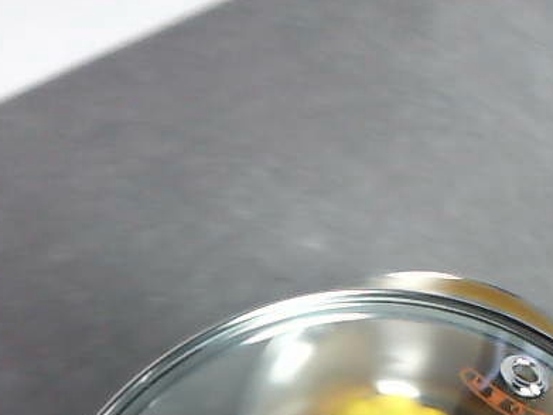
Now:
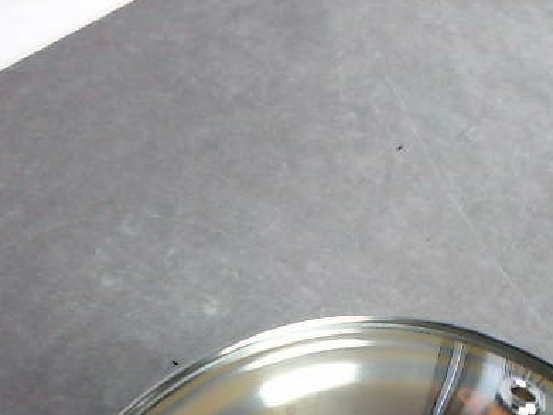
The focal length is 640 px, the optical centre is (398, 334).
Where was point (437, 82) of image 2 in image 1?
[514, 83]
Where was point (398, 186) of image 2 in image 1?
[467, 167]
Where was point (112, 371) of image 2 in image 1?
[242, 275]
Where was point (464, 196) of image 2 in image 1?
[518, 183]
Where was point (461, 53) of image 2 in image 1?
[538, 59]
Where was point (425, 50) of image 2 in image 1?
[508, 52]
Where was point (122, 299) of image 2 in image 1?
[252, 224]
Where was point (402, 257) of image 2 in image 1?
[461, 224]
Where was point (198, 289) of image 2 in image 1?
[307, 226]
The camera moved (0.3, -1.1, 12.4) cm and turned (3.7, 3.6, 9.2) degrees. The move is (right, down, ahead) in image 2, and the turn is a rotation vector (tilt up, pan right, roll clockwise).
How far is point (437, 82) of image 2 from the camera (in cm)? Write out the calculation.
Match in image 1: (514, 83)
Lens distortion: small
Corrected for the turn = (514, 83) rotated by (-3.7, -3.6, -9.2) degrees = (434, 120)
Parallax in y = 120 − 82 = 38 px
Pixels from centre = 120 − 334 = -214 px
Depth = (focal length × move down − pixels from centre × move ahead) / parallax = (640 × (-1.1) − (-214) × 12.4) / 38 = (-704 − (-2653.6)) / 38 = 1949.6 / 38 = 51.3 cm
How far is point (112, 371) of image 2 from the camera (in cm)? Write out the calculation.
Match in image 1: (242, 275)
Lens distortion: small
Corrected for the turn = (242, 275) rotated by (-3.7, -3.6, -9.2) degrees = (195, 345)
Parallax in x = 195 − 112 = 83 px
Pixels from centre = 195 − 398 = -203 px
Depth = (focal length × move right − pixels from centre × move ahead) / parallax = (640 × 0.3 − (-203) × 12.4) / 83 = (192 − (-2517.2)) / 83 = 2709.2 / 83 = 32.6 cm
